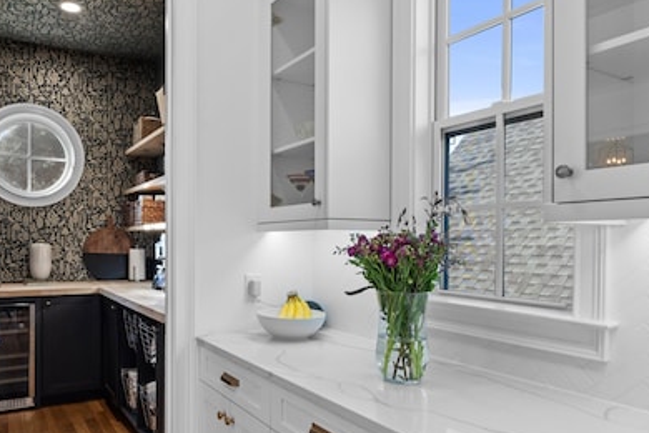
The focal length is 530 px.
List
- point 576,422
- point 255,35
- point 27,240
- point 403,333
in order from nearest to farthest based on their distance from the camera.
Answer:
point 576,422
point 403,333
point 255,35
point 27,240

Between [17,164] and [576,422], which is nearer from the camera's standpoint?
[576,422]

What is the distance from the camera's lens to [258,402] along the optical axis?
1697 millimetres

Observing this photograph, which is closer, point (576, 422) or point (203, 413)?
point (576, 422)

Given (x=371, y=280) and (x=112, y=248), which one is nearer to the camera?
(x=371, y=280)

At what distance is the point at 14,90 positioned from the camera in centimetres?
410

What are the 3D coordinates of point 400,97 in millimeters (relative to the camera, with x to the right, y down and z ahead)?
(263, -428, 2033)

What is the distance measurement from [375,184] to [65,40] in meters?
3.37

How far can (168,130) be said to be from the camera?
2.16 meters

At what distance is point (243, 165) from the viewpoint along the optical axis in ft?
7.54

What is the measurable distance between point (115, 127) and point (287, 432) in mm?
3735

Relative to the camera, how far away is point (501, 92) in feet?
6.02

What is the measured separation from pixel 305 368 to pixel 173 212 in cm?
88

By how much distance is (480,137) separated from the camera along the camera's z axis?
189 centimetres

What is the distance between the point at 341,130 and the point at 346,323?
82 cm

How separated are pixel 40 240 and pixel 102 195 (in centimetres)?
64

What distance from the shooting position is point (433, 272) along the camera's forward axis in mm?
1577

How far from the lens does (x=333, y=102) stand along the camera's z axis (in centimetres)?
193

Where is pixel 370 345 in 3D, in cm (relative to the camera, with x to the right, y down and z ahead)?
(17, 50, 208)

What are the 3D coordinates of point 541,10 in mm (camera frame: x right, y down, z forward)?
(625, -600, 1726)

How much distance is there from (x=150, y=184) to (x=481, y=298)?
112 inches

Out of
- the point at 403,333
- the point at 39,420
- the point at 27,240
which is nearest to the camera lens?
the point at 403,333

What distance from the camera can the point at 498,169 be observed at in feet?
5.98
